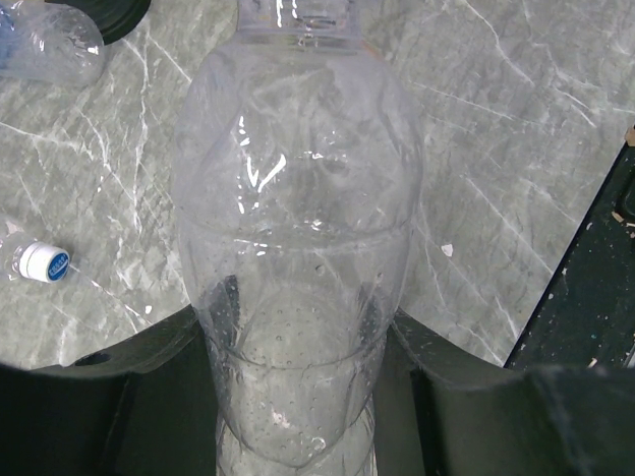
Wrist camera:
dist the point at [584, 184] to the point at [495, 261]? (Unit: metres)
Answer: 0.088 metres.
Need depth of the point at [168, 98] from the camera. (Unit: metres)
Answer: 0.365 metres.
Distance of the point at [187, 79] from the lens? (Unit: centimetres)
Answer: 36.6 centimetres.
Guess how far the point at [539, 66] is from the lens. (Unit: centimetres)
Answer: 31.4 centimetres.
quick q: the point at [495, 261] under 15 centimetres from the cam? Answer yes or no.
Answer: No.
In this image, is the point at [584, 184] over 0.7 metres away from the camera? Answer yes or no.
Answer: No.
